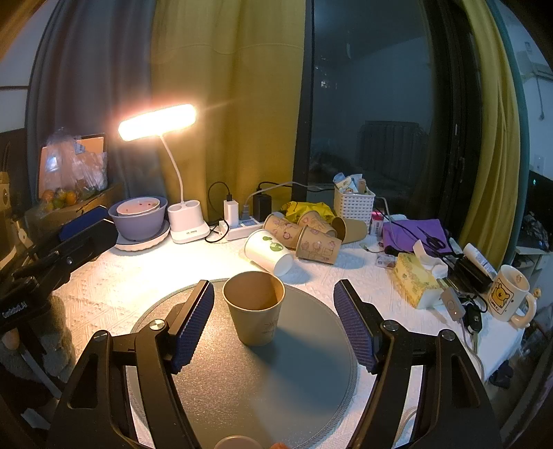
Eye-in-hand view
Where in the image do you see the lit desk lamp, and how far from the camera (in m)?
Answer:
<183, 221>, 0.512 m
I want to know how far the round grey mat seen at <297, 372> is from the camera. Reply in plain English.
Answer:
Approximately 0.210 m.
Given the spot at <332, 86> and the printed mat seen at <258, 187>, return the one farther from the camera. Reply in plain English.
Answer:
I can't answer that: there isn't a printed mat in the photo.
